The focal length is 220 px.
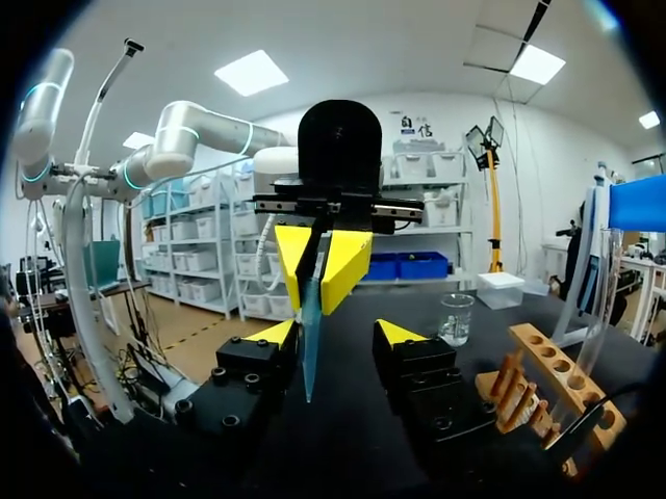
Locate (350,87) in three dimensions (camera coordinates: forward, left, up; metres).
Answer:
(2.110, -0.150, 1.821)

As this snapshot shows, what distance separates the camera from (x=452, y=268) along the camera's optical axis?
1.749 metres

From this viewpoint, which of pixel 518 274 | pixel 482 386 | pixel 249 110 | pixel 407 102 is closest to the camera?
pixel 482 386

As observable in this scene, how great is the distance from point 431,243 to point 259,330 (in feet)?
6.553

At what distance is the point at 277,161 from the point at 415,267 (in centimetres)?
158.3

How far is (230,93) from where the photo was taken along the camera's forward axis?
1923 mm

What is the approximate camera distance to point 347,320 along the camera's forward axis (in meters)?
0.493

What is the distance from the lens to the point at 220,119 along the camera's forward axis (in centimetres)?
44.5

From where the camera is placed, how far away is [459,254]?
6.803 ft

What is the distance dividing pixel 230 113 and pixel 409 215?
323.1 cm

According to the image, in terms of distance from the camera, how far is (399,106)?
2155 mm

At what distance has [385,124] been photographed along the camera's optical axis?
7.263 feet

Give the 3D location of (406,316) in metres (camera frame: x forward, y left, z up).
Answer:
(0.485, -0.164, -0.175)

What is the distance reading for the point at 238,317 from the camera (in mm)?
2302

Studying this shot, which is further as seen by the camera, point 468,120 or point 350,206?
point 468,120

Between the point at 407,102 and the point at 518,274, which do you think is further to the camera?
the point at 407,102

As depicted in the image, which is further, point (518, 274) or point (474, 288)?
point (518, 274)

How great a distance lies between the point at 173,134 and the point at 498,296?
85.2cm

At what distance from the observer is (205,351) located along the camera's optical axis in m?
1.478

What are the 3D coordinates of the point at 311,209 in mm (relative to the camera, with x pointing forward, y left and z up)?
(157, 18, 24)

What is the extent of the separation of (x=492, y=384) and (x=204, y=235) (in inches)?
108.29

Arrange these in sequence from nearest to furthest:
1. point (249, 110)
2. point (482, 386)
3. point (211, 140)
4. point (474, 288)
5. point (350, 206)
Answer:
1. point (350, 206)
2. point (482, 386)
3. point (211, 140)
4. point (474, 288)
5. point (249, 110)

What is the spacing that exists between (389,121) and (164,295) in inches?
160.70
